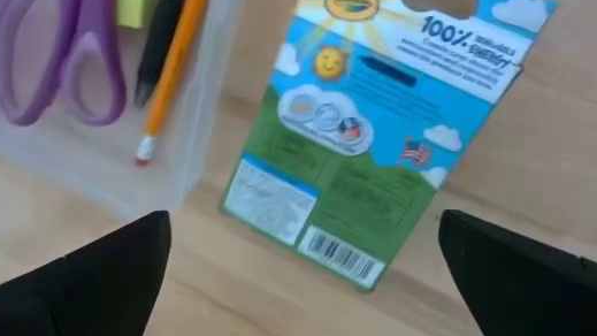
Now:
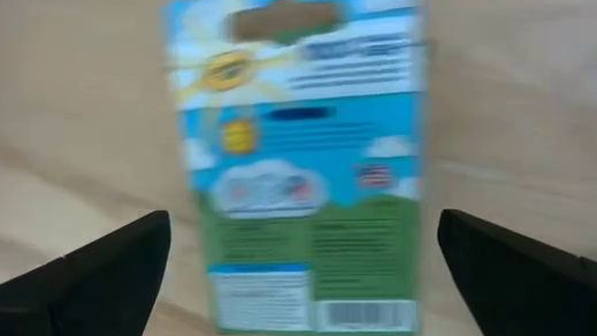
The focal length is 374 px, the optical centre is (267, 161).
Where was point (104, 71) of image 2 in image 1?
hidden
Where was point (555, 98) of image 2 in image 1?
out of view
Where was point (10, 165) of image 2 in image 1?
hidden
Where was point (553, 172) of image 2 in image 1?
out of view
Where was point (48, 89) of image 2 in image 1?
hidden
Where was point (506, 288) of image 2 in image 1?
on the gripper
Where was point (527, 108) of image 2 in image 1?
out of view
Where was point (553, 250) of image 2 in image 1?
on the gripper
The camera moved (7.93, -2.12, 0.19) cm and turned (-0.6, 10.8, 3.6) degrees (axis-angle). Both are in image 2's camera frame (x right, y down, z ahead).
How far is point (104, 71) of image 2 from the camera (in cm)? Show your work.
Match in image 1: hidden, so can't triangulate
Depth by eye: about 14.4 cm
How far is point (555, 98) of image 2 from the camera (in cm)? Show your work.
Match in image 1: out of view, so can't triangulate
Depth by eye: about 12.0 cm
